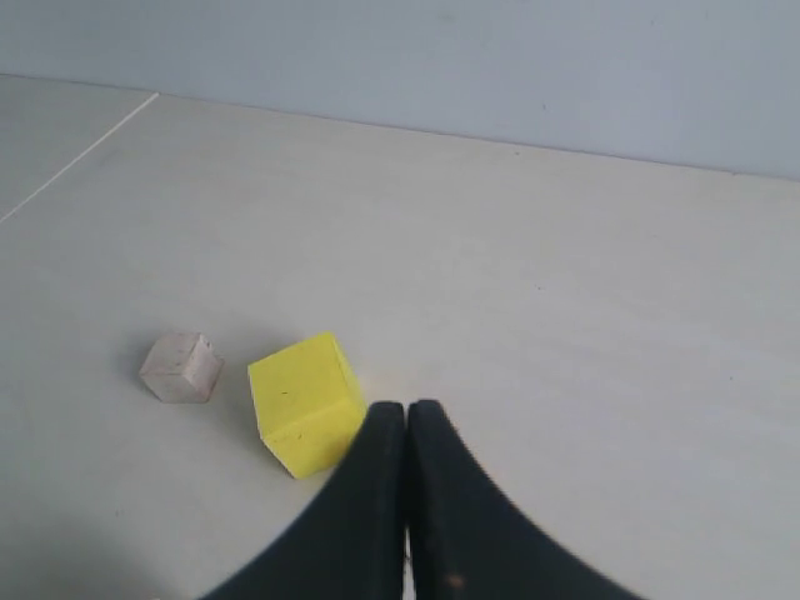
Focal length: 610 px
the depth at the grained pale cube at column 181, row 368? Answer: 46.6 centimetres
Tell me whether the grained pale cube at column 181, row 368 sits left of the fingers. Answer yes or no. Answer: yes
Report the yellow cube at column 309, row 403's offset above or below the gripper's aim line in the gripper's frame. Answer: down by 13.3 centimetres
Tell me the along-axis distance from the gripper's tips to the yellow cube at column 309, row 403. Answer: 23.0 centimetres
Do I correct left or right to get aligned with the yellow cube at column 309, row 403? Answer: left
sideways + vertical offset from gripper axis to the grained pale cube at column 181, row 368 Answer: left by 16.1 centimetres and down by 15.4 centimetres
